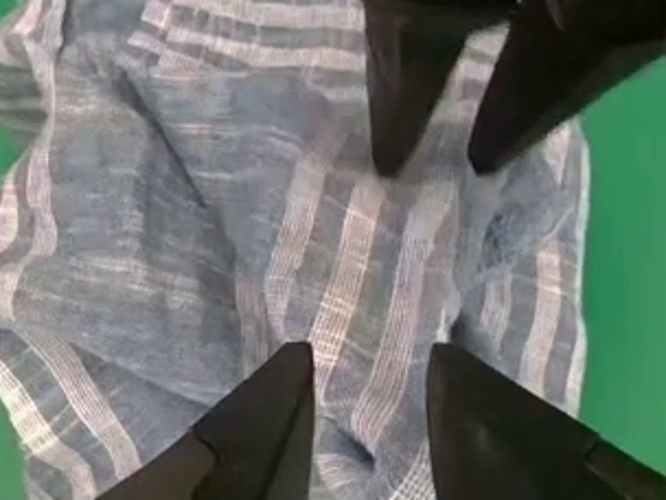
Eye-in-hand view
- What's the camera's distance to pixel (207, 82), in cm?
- 22.0 cm
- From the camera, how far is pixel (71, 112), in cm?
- 20.1 cm
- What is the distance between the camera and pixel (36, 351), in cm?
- 18.0 cm
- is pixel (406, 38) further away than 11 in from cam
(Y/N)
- N
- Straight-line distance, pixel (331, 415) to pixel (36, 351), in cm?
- 8.1 cm
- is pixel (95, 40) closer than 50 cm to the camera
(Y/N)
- Y
